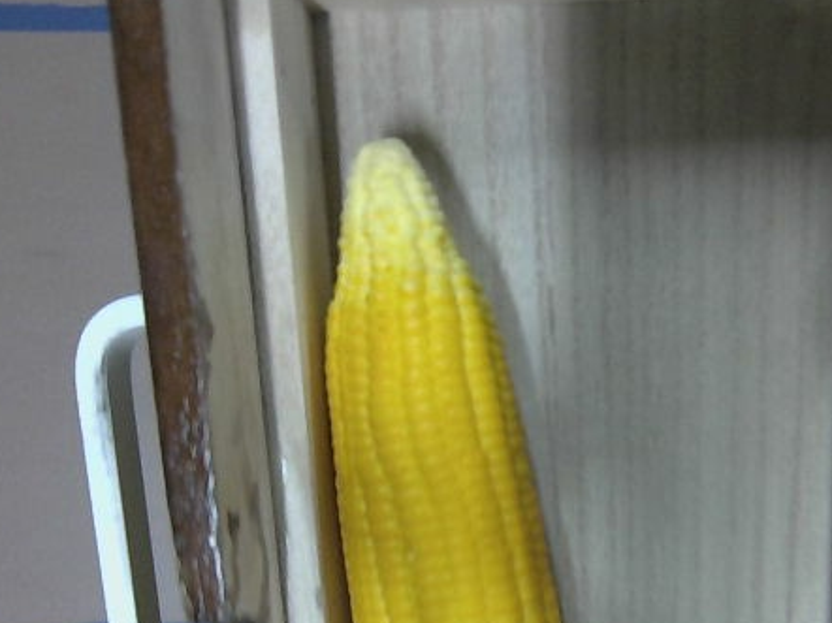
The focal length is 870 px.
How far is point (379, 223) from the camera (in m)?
0.196
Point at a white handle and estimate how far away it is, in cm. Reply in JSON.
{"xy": [112, 335], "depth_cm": 20.2}
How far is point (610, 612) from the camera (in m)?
0.242
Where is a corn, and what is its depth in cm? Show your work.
Position in the image: (450, 576)
Edge pixels: (343, 530), (535, 495)
Size in the image = √((535 - 343)² + (530 - 495)²) = 195 px
True size ≈ 4.7 cm
Distance from the camera = focal length · true size / size in the image = 870 · 4.7 / 195 = 21.0 cm
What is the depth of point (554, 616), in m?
0.225
